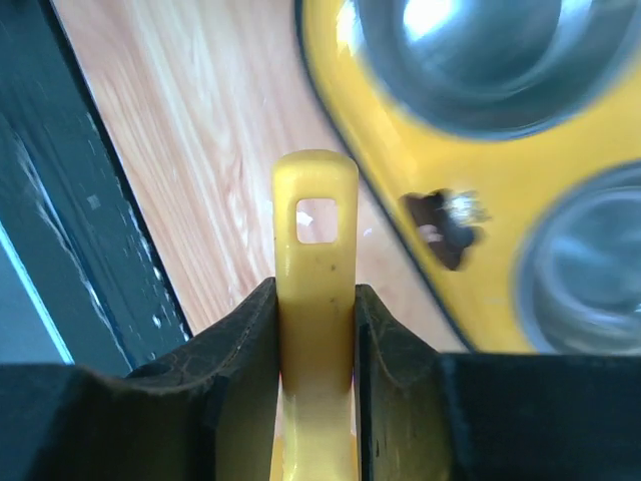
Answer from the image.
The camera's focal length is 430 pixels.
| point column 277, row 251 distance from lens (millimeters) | 115 |
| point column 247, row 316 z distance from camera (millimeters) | 109 |
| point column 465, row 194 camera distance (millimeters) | 225 |
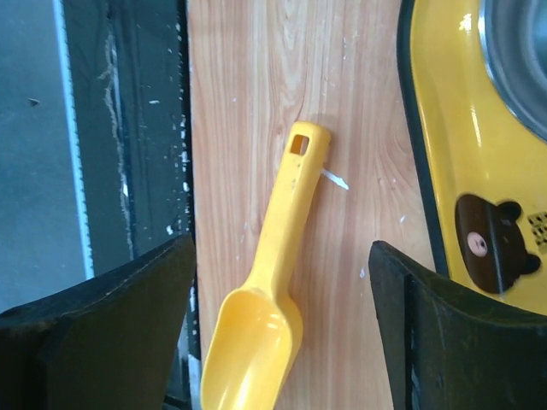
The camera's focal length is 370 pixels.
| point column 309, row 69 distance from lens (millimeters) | 234 |
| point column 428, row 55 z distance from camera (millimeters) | 186 |
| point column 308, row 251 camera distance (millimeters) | 260 |
